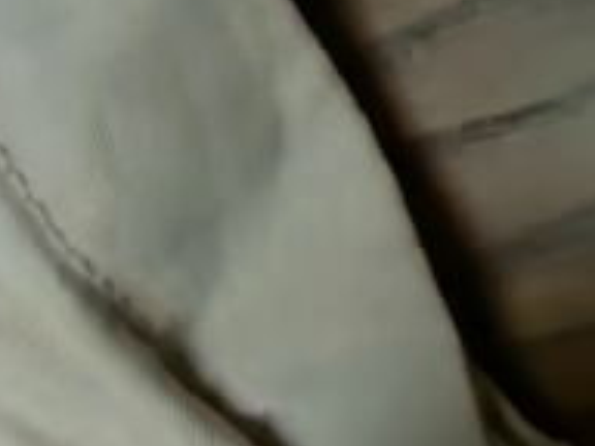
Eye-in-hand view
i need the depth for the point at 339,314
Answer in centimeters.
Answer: 9.8 cm
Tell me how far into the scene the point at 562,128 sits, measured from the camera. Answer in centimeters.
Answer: 8.6 cm
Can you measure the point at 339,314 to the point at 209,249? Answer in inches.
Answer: 0.6 in
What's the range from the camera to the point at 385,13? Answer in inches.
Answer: 3.5 in
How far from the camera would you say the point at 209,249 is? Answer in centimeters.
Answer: 10.2 cm
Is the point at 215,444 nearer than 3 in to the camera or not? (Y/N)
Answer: N
